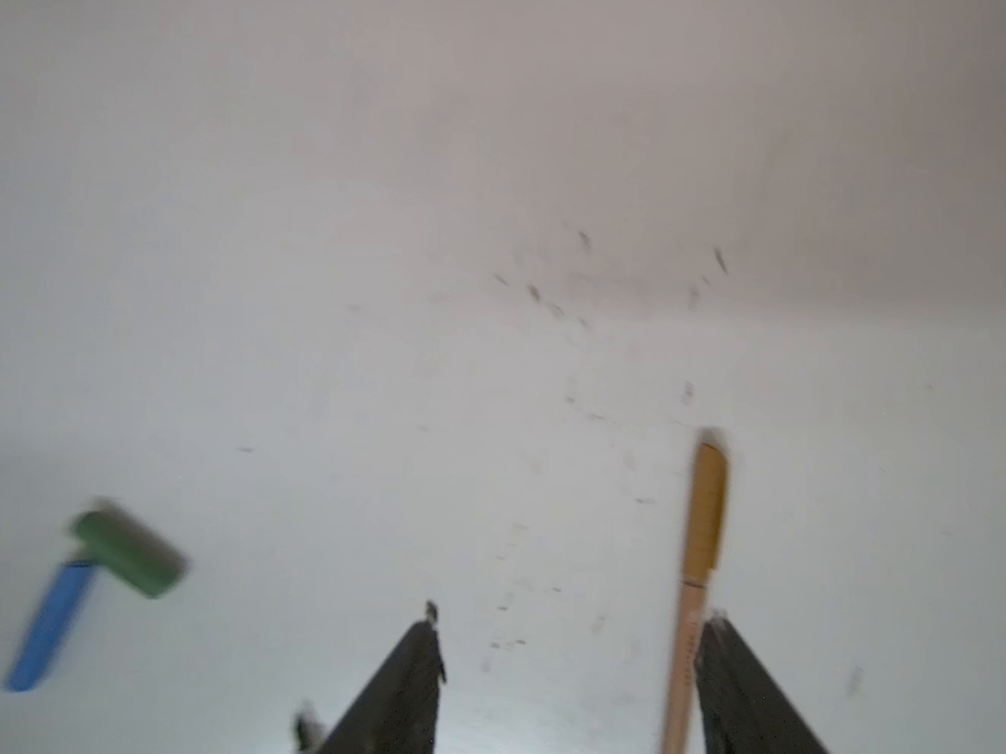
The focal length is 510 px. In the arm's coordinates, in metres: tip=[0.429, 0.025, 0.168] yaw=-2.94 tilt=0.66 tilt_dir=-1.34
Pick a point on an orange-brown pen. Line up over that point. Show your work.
Orange-brown pen: at (710, 468)
Spot straight below the gripper: (570, 534)
Gap right in the image ~ 0.067 m
Gap up in the image ~ 0.030 m
Image right, in the arm's axes = (cos(yaw), sin(yaw)) = (cos(-2.94), sin(-2.94)) = (-0.980, -0.200)
Image up, in the arm's axes = (-sin(yaw), cos(yaw)) = (0.200, -0.980)
Move = gap right * image right + gap up * image up = 0.067 * (-0.980, -0.200) + 0.030 * (0.200, -0.980) = (-0.060, -0.043) m
New position = tip + move = (0.429, 0.025) + (-0.060, -0.043) = (0.369, -0.018) m
Length of the move = sqrt((-0.060)**2 + (-0.043)**2) = 0.074 m
Lined up before moving (within 0.02 m)? 0.074 >= 0.02, so no
